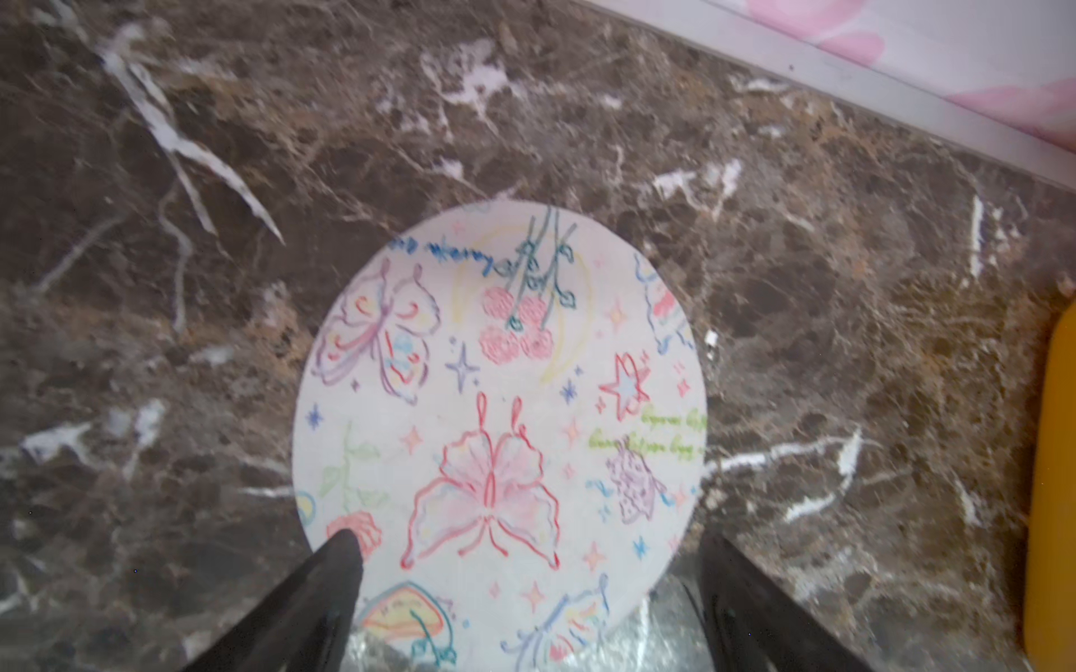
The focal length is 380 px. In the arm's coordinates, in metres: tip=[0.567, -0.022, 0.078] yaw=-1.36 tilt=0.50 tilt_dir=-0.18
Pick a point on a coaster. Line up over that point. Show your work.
Coaster: at (499, 442)
Where the gripper would land: (499, 464)
Offset right in the picture ≈ 0.000 m
Offset up in the picture ≈ 0.009 m
Picture right, in the arm's axes = (cos(yaw), sin(yaw)) = (cos(-1.36), sin(-1.36)) = (0.209, -0.978)
Picture up, in the arm's axes = (-sin(yaw), cos(yaw)) = (0.978, 0.209)
Move = offset right × picture right + offset up × picture up = 0.000 × (0.209, -0.978) + 0.009 × (0.978, 0.209) = (0.009, 0.002) m
New position = tip + move = (0.567, -0.022) + (0.009, 0.002) = (0.576, -0.020) m
Length of the move = √(0.009² + 0.002²) = 0.009 m
Lined up to begin with (within 0.02 m)? 0.009 < 0.02, so yes
